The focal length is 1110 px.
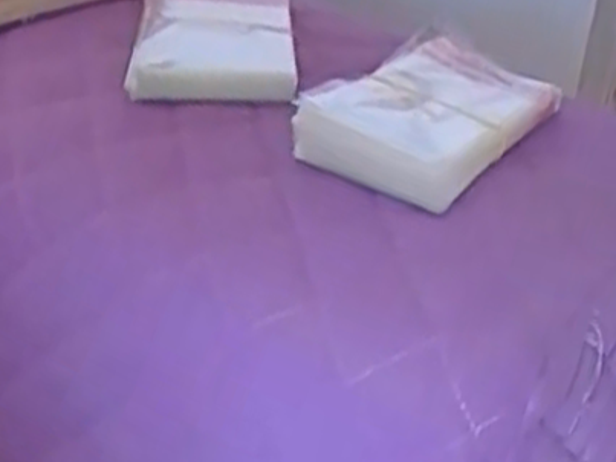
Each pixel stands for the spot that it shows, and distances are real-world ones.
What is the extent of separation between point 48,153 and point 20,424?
10.5 cm

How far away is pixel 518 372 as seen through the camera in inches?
12.96

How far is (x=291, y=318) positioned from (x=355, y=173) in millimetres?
63

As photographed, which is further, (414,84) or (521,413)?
(414,84)

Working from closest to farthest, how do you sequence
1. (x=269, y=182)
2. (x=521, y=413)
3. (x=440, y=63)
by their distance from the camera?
1. (x=521, y=413)
2. (x=269, y=182)
3. (x=440, y=63)

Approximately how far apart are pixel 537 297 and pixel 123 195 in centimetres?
15.1

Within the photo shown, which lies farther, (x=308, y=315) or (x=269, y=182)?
(x=269, y=182)

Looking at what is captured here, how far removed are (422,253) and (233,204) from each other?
7.2 cm

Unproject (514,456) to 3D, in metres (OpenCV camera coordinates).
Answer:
(0.063, 0.069, 0.331)

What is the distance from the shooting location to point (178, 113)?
0.425m

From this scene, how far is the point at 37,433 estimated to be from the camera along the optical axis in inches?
16.94

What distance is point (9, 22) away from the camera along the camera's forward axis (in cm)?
47.7

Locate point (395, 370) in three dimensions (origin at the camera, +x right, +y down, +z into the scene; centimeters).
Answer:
(2.7, 4.3, 33.9)

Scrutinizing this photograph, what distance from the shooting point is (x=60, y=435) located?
421mm

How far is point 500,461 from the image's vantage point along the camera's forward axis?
330 mm

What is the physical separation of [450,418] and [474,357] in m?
0.020

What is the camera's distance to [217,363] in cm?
36.6

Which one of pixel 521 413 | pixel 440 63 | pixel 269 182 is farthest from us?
pixel 440 63

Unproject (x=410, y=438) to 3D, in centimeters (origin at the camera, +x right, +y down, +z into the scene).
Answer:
(3.2, 6.4, 33.9)

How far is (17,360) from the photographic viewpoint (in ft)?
1.394

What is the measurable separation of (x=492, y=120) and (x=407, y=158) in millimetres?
49

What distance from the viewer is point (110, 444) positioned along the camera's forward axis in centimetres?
40.4
